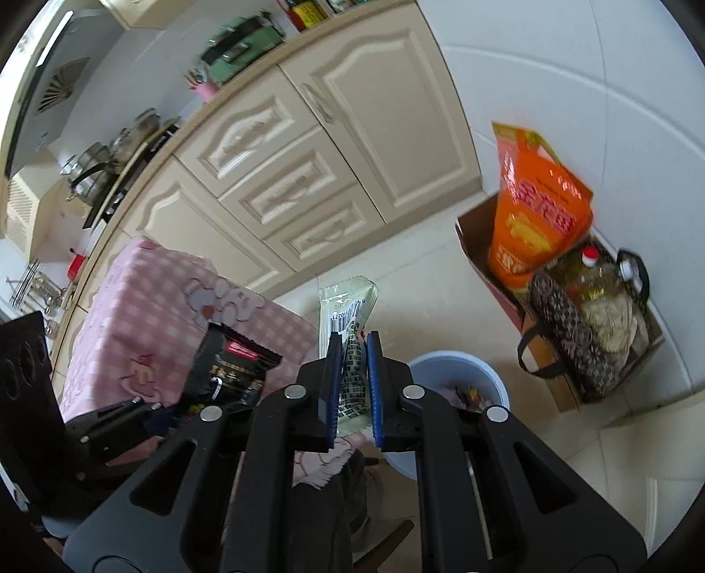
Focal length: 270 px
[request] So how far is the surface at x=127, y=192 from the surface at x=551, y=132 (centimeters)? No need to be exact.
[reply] 133 cm
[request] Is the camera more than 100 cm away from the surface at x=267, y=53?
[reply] no
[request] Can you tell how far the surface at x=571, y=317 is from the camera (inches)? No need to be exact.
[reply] 13 in
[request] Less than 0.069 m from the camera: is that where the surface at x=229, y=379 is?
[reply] no
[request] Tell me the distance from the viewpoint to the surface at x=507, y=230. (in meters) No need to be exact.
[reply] 0.56 m
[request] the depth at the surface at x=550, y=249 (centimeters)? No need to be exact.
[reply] 47 cm
